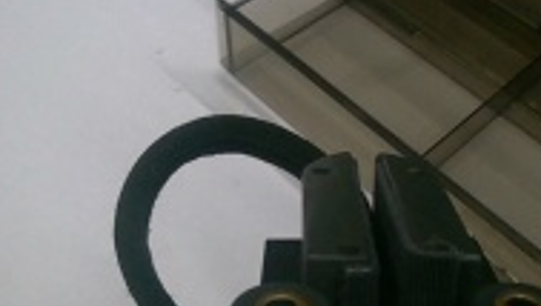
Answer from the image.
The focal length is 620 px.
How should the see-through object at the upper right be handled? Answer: Hold it gently by its edges and avoid knocking or squeezing its clear sides.
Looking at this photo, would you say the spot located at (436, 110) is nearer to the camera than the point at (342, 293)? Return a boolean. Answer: False
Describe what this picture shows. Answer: Two dark gripper fingers and a curved black cable are seen above a white surface, with a clear, straight-edged box at the upper right.
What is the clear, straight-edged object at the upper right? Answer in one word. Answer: Box
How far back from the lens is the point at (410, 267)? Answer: Maybe 68mm.
